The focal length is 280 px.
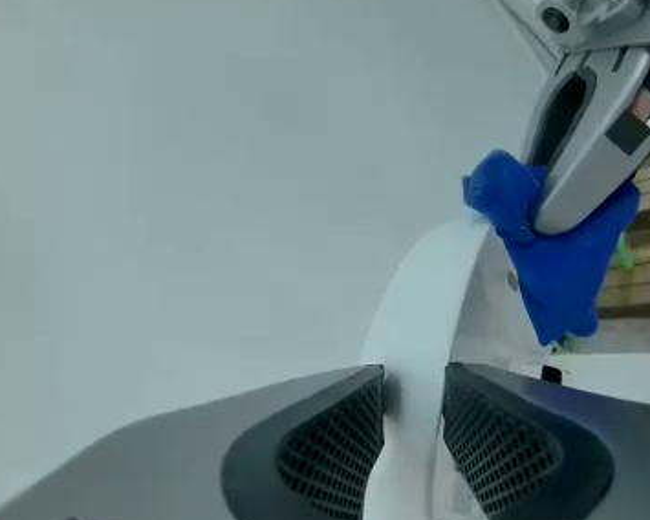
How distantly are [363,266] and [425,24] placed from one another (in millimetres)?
881

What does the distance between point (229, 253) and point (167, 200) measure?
12.9cm

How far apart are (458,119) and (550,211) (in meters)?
0.779

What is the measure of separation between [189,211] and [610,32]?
20.35 inches

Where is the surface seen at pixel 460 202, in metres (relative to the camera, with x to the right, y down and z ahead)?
(0.355, -0.152, 0.664)

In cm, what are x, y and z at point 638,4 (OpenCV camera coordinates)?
(11.4, -10.2, 3.4)

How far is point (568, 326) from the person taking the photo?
135 mm

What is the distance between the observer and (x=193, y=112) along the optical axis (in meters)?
0.457

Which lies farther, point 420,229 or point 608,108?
point 420,229

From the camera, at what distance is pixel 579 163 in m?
0.082

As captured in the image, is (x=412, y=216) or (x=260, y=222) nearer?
(x=260, y=222)

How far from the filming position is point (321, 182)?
528 millimetres

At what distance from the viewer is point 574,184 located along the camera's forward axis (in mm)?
89

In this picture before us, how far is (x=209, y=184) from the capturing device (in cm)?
45.9

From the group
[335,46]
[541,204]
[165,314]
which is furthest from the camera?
[335,46]

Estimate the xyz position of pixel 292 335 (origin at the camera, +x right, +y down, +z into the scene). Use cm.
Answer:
(-5.7, 12.6, 47.8)

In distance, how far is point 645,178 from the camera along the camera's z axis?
577 millimetres

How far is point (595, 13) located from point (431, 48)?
898 mm

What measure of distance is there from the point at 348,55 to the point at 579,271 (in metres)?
0.702

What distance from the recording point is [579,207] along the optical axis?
0.311ft

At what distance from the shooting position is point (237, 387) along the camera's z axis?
43.9 centimetres

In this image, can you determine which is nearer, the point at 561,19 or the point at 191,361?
the point at 561,19

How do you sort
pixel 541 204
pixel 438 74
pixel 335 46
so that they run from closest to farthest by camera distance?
pixel 541 204 < pixel 335 46 < pixel 438 74
